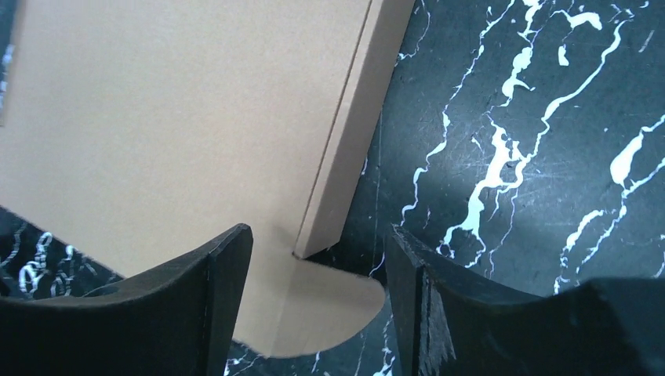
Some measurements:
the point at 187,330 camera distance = 3.3 inches.
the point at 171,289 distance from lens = 3.0 inches.
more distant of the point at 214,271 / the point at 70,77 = The point at 70,77.
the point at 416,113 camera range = 8.3 inches.
